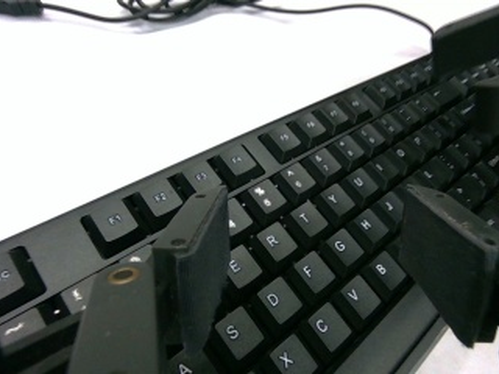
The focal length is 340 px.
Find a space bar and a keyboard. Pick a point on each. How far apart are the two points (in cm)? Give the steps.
Space bar: at (381, 352), depth ~ 12.8 cm
Keyboard: at (326, 312), depth ~ 12.9 cm
Offset in the image plane ~ 2.6 cm
Depth offset = 12.9 - 12.8 = 0.1 cm
Straight-line distance = sqrt(offset in the image plane**2 + depth offset**2) = sqrt(2.6**2 + 0.1**2) = 2.6 cm
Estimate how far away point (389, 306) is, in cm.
14.2
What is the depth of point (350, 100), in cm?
19.9
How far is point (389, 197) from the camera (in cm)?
16.8
